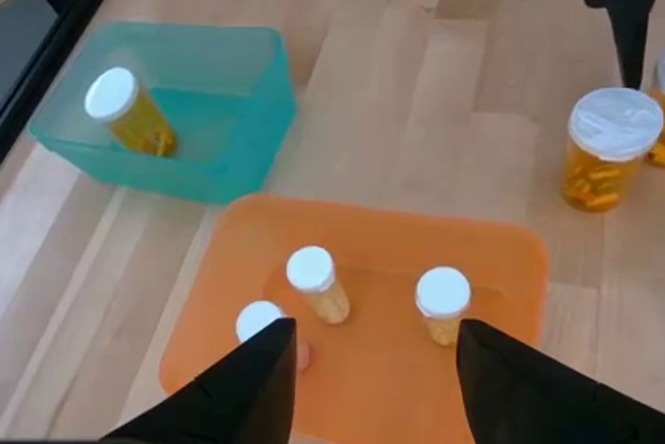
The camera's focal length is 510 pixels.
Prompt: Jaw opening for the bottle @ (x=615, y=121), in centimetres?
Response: 4.3

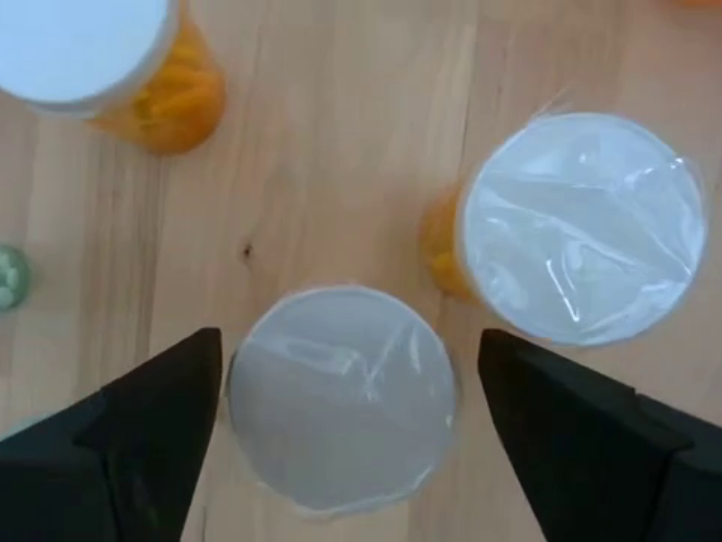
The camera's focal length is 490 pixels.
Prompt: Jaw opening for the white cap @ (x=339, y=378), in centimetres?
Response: 4.1

